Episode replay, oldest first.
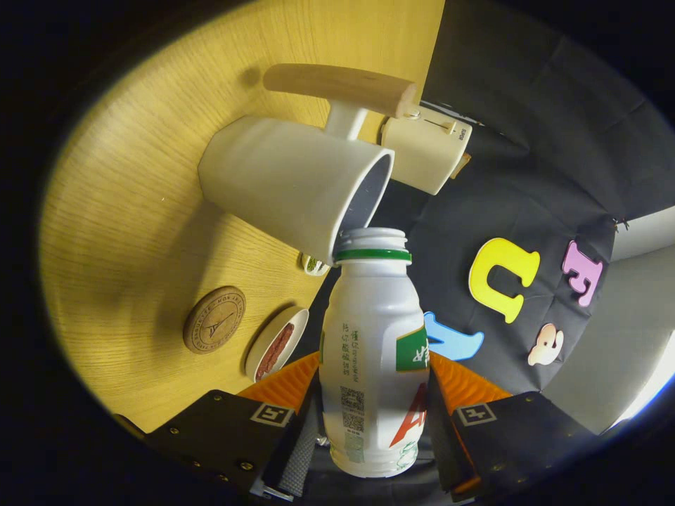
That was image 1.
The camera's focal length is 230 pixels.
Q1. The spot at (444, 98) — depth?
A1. 676 mm

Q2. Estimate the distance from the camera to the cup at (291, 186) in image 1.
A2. 100 mm

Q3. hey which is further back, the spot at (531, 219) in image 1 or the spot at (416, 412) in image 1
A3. the spot at (531, 219) in image 1

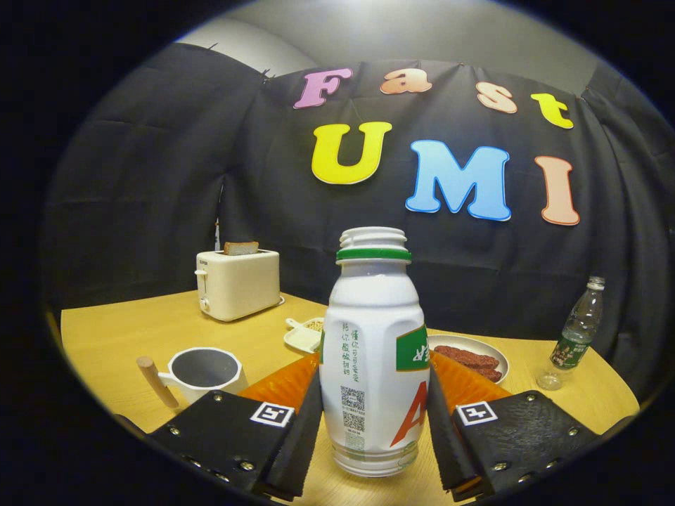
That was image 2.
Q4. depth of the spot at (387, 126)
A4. 714 mm

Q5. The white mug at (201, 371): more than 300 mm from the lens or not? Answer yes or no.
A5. no

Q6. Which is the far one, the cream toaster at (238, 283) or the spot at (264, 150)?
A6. the spot at (264, 150)

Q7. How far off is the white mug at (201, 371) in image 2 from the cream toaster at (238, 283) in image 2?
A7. 345 mm

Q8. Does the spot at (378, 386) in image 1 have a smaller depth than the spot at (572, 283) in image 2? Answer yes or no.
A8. yes

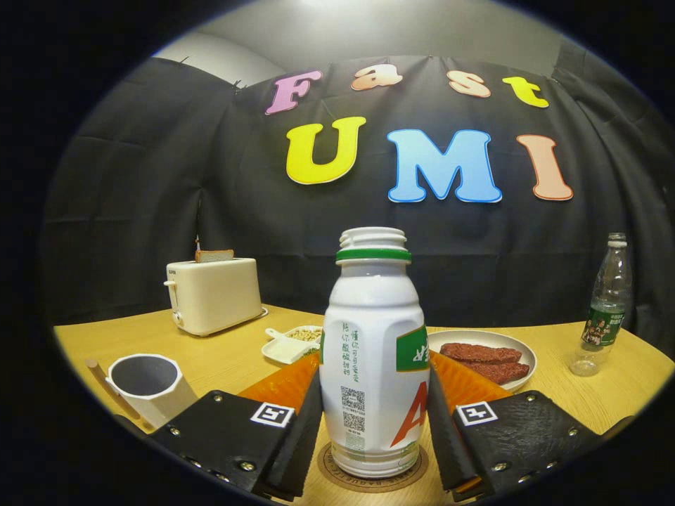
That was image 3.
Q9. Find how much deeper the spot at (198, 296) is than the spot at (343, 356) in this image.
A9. 312 mm

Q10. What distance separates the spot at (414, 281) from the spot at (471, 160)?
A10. 450 mm

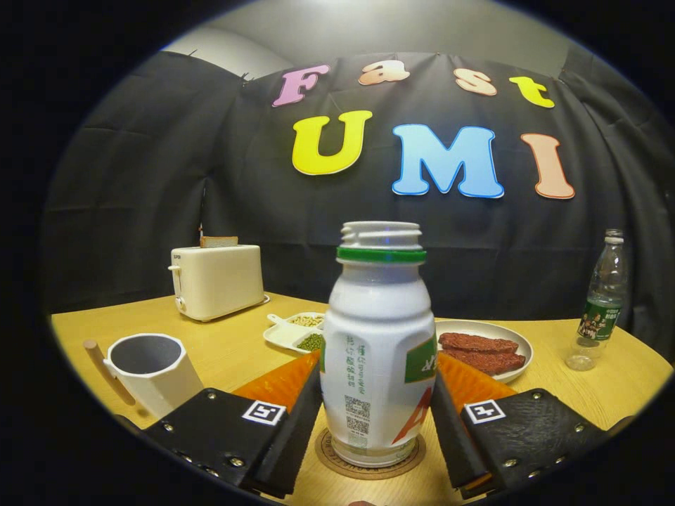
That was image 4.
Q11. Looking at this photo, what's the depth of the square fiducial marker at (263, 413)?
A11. 64 mm

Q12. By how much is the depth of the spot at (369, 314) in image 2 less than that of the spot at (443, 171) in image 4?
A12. 489 mm

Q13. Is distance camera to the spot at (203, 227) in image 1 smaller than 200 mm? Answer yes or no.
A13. yes

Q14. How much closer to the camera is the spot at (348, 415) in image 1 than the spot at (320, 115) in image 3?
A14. 677 mm

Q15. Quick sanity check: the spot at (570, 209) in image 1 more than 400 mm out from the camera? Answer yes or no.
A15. yes

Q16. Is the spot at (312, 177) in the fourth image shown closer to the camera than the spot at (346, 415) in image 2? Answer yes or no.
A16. no

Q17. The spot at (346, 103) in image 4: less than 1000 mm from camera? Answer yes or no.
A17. yes

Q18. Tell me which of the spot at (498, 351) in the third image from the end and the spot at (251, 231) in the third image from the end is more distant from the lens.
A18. the spot at (251, 231) in the third image from the end

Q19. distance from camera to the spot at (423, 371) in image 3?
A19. 91 mm

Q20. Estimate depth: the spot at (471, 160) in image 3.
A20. 545 mm

